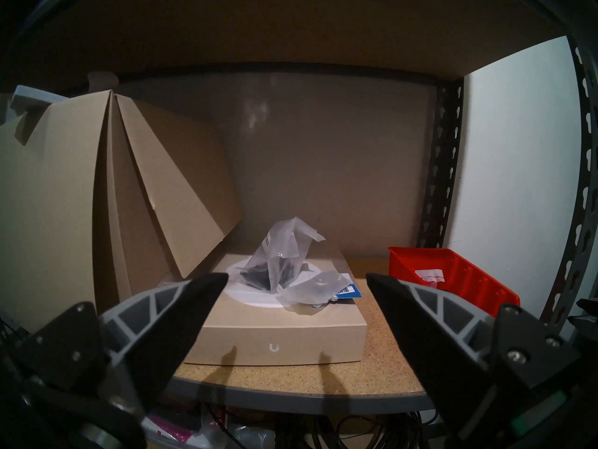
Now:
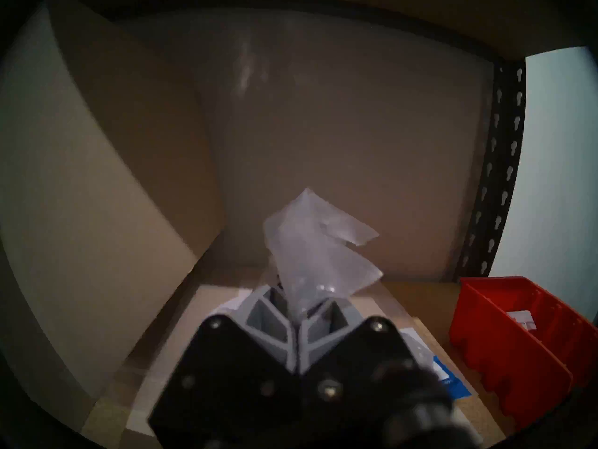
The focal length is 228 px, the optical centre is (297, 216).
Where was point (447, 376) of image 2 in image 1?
[353, 291]
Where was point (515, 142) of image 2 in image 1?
[454, 148]
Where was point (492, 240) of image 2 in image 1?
[441, 225]
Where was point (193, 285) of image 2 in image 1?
[223, 253]
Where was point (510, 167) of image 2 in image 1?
[452, 168]
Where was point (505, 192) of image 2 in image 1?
[448, 187]
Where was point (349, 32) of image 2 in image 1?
[318, 83]
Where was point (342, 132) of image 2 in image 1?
[318, 153]
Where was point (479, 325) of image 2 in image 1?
[398, 276]
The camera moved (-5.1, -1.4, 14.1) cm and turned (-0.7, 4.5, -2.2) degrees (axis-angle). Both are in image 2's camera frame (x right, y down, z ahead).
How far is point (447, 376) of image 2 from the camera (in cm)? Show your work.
In image 1: (353, 291)
Lens distortion: too large to triangulate
Estimated depth ≈ 12.0 cm
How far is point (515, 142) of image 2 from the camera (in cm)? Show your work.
In image 1: (454, 148)
Lens distortion: too large to triangulate
Estimated depth ≈ 27.5 cm
